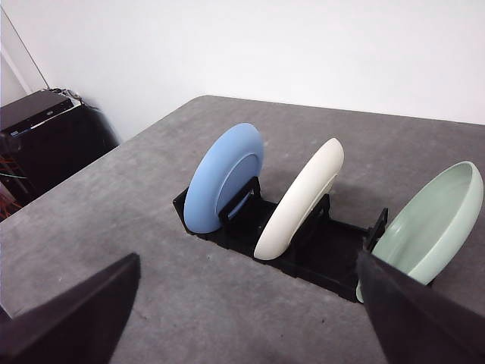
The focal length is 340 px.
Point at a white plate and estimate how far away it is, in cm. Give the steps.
Location: (314, 181)
Edges: (258, 258), (341, 144)
Span in pixels = √((341 - 258)² + (258 - 144)²) = 141 px
Real span ≈ 17.4 cm
Depth = focal length × real span / span in pixels = 340 × 17.4 / 141 = 42.0 cm
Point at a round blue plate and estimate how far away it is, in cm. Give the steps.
Location: (233, 161)
Edges: (186, 226), (257, 130)
Span in pixels = √((257 - 186)² + (226 - 130)²) = 119 px
Real span ≈ 18.2 cm
Depth = focal length × real span / span in pixels = 340 × 18.2 / 119 = 52.0 cm
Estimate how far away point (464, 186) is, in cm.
37.8
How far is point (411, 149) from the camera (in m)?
0.669
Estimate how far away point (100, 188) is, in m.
0.822
